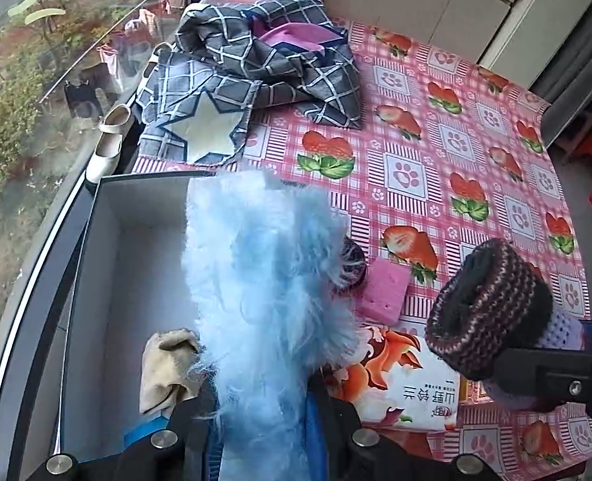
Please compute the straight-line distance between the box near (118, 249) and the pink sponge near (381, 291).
around 0.303 m
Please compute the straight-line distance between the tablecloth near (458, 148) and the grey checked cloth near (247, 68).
around 0.386 m
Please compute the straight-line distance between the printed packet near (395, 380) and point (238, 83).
around 0.416 m
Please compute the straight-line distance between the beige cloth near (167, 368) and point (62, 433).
around 0.101 m
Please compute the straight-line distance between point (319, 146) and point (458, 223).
around 0.235 m
